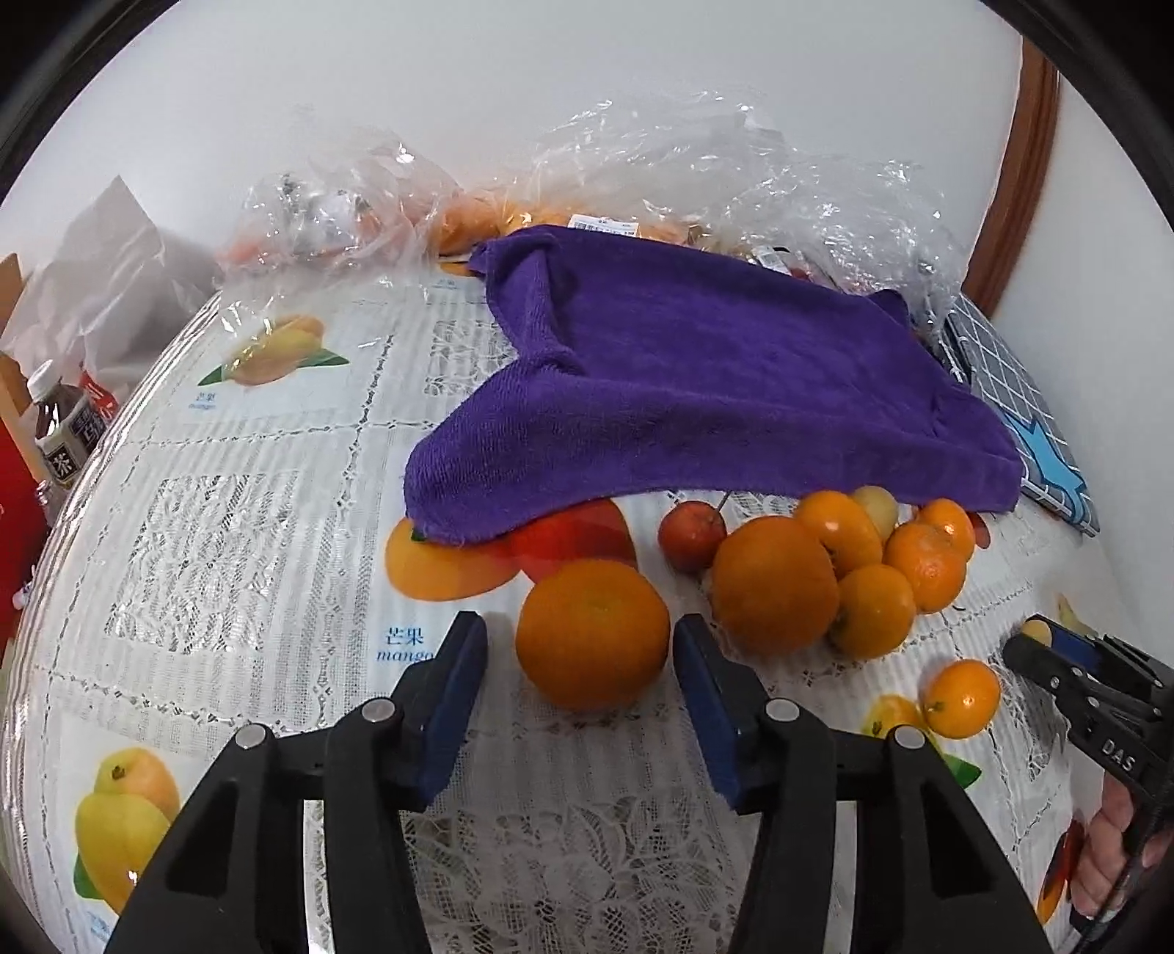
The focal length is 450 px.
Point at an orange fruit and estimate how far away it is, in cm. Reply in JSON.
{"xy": [593, 624], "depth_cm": 10.2}
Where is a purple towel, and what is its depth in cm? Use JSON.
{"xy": [666, 365], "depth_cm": 22.9}
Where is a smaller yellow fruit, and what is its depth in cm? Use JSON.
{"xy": [878, 501], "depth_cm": 16.0}
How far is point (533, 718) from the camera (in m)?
0.111
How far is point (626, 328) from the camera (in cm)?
25.1
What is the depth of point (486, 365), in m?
0.211
